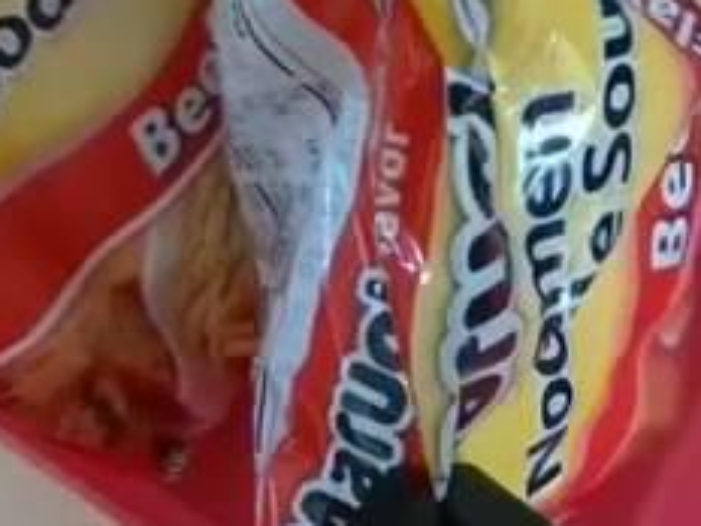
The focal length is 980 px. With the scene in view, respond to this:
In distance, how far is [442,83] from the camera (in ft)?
0.312

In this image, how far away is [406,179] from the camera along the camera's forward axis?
0.097 metres

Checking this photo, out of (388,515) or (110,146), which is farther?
(110,146)

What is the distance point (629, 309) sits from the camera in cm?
11.7

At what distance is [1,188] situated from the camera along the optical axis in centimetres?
11.9

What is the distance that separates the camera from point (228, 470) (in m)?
0.179

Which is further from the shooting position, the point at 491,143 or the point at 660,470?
the point at 660,470

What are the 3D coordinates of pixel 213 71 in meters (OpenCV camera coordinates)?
(-0.019, -0.026, 0.134)

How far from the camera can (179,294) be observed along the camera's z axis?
0.454ft

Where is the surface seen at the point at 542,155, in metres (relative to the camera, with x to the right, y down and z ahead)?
(0.020, -0.011, 0.101)

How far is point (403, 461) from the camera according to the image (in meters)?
0.100

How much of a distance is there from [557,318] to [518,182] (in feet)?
0.055

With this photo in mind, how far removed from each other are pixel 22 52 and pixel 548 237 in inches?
2.61

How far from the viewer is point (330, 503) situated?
105mm

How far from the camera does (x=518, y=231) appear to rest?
10.1 centimetres

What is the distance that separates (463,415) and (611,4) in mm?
46

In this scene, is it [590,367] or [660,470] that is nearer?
[590,367]

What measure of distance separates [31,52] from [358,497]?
6.6cm

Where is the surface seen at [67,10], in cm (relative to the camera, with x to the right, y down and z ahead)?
(-3.5, -3.1, 12.2)

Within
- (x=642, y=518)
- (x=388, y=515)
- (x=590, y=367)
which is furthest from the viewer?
(x=642, y=518)

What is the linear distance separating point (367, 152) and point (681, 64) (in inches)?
1.57

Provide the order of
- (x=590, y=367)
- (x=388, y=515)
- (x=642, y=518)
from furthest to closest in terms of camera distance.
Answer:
(x=642, y=518), (x=590, y=367), (x=388, y=515)

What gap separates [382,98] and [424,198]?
0.011 m
